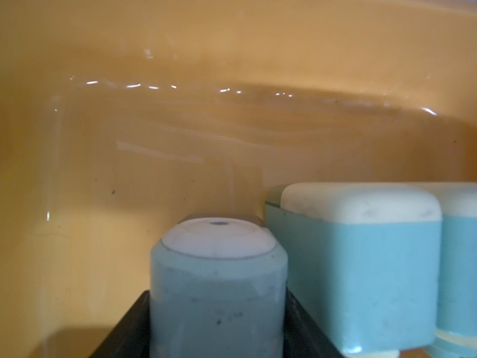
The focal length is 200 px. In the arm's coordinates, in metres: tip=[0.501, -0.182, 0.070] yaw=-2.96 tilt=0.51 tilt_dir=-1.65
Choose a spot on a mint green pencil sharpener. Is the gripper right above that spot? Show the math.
Mint green pencil sharpener: at (216, 283)
Where the gripper would land: (213, 299)
Gap right in the picture ≈ -0.003 m
Gap up in the picture ≈ 0.021 m
Picture right, in the arm's axes = (cos(yaw), sin(yaw)) = (cos(-2.96), sin(-2.96)) = (-0.984, -0.181)
Picture up, in the arm's axes = (-sin(yaw), cos(yaw)) = (0.181, -0.984)
Move = gap right × picture right + gap up × picture up = -0.003 × (-0.984, -0.181) + 0.021 × (0.181, -0.984) = (0.007, -0.020) m
New position = tip + move = (0.501, -0.182) + (0.007, -0.020) = (0.508, -0.202) m
Distance to move = √(0.007² + (-0.020)²) = 0.021 m
Lined up (within 0.02 m)? 0.021 ≥ 0.02, so no
